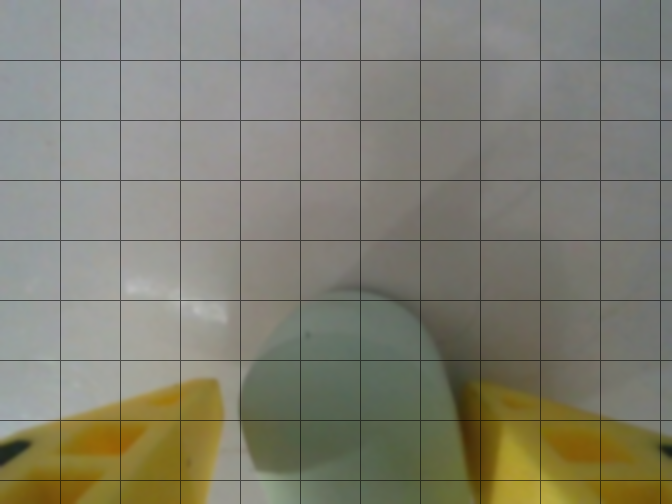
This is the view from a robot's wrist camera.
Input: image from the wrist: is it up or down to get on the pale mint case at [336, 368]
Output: up
